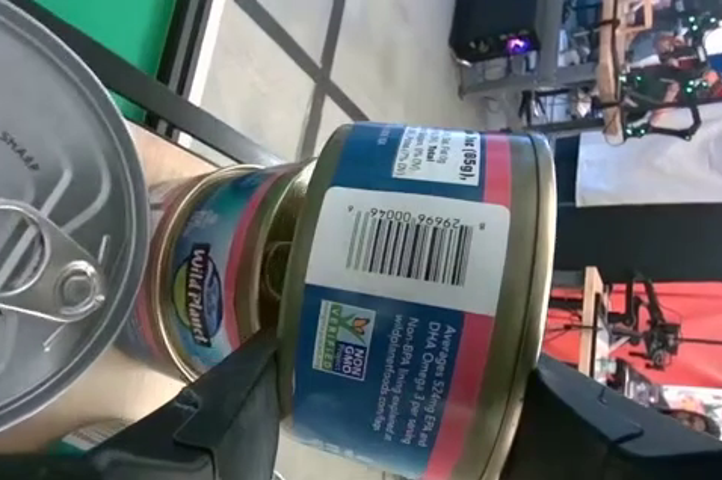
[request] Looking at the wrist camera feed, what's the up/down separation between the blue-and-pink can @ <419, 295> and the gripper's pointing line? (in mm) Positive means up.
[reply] +21
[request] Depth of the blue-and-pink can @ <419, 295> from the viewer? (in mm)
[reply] 86
